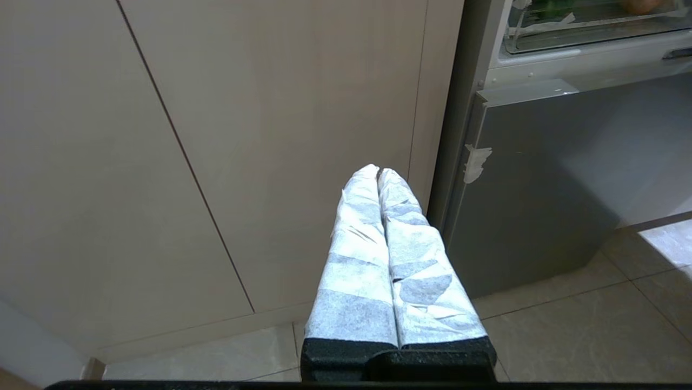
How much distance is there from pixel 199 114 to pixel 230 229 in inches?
11.90

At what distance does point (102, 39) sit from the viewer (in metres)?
0.48

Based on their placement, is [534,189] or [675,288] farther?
[675,288]

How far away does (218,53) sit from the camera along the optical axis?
0.53 metres

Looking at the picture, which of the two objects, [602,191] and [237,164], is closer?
[237,164]

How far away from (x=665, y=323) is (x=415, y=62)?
1.26 m

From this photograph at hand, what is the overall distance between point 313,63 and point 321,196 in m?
0.31

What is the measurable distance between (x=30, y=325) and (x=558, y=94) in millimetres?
1293

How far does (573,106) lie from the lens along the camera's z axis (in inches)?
27.10

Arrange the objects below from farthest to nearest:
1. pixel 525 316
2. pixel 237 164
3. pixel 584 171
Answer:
1. pixel 525 316
2. pixel 584 171
3. pixel 237 164

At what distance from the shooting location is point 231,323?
1.11 meters

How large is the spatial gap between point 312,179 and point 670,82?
75.5 cm

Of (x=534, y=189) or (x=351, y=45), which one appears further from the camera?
(x=534, y=189)

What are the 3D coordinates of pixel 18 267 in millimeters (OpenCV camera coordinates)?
(-675, 143, 727)

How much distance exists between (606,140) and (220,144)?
0.83 meters

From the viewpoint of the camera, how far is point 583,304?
1.21 m

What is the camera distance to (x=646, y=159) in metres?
0.88

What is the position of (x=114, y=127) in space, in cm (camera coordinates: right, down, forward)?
(-37.3, -11.5, 56.9)

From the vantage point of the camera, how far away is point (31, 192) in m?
0.61

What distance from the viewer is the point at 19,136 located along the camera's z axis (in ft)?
1.78

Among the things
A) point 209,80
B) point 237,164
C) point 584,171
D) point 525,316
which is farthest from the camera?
point 525,316

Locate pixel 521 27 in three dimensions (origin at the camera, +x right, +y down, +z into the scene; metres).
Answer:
(0.336, -0.324, 0.666)

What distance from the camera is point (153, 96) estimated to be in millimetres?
551
